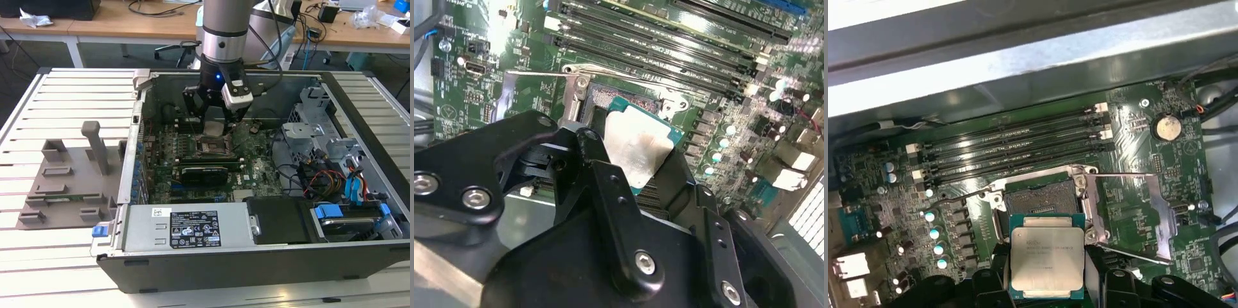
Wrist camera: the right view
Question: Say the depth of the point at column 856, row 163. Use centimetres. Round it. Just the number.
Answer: 21

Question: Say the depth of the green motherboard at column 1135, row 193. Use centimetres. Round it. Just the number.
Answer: 22

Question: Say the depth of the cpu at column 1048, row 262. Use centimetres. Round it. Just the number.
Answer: 14

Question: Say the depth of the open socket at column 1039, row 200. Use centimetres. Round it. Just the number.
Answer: 21

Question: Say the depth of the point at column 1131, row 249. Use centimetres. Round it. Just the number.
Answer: 22

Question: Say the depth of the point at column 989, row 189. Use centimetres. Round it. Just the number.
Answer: 21

